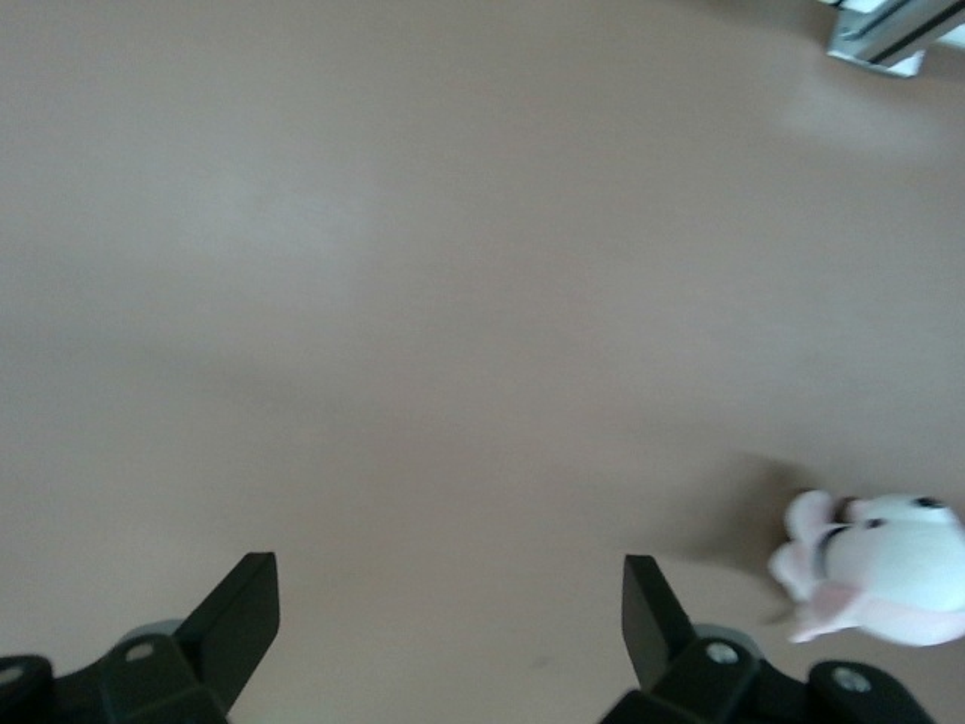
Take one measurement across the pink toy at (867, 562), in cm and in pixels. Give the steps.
Actual size ≈ 10.0 cm
Edge pixels: (866, 631), (869, 500)
Size in pixels = sqrt((869 - 866)^2 + (631 - 500)^2) = 131 px
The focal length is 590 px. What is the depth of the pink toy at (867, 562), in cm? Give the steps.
Depth = focal length * actual size / size in pixels = 590 * 10.0 / 131 = 45.0 cm
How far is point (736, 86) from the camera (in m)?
0.538
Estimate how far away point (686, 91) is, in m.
0.539
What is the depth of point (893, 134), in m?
0.539
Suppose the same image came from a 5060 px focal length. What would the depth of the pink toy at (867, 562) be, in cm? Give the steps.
Depth = focal length * actual size / size in pixels = 5060 * 10.0 / 131 = 386.3 cm
